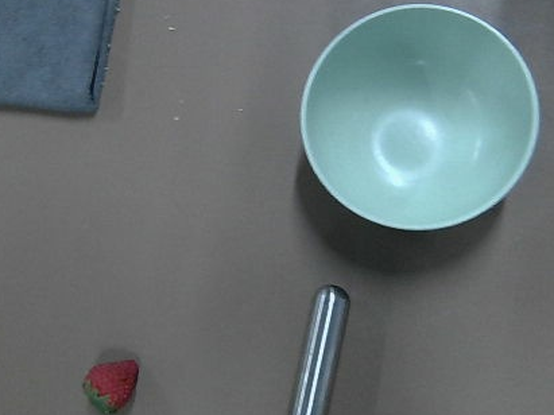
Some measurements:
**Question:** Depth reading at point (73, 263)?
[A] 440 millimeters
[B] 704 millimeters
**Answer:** A

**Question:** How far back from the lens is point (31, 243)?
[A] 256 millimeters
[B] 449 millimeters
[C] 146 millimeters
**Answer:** B

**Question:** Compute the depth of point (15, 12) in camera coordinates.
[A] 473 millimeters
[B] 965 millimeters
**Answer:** A

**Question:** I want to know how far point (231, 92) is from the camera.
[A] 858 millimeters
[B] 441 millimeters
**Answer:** B

